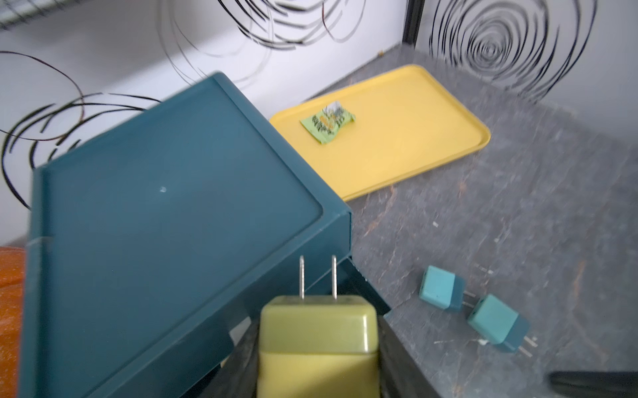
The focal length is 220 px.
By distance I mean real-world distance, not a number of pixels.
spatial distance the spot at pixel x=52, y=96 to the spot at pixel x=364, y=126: 51.3 cm
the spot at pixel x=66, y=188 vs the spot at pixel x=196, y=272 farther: the spot at pixel x=66, y=188
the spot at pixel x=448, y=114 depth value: 45.3 cm
